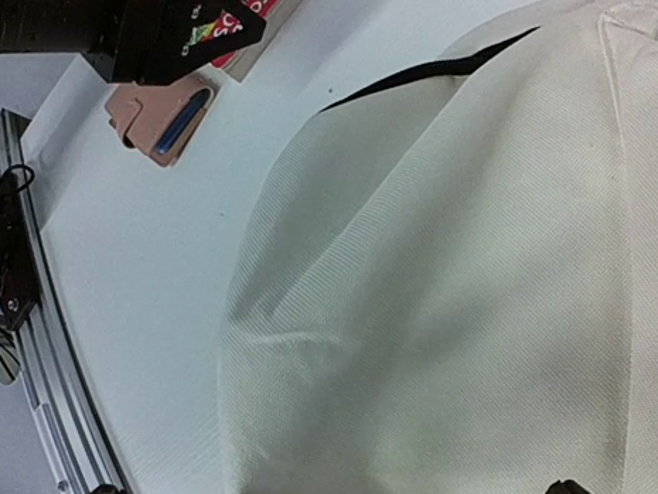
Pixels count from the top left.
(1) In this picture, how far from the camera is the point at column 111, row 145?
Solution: 17.2 inches
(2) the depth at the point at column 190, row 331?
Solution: 13.6 inches
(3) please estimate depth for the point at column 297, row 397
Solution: 5.9 inches
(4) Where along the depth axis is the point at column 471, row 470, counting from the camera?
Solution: 6.1 inches
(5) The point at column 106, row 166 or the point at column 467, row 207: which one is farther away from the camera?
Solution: the point at column 106, row 166
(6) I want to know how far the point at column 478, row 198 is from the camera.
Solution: 6.3 inches
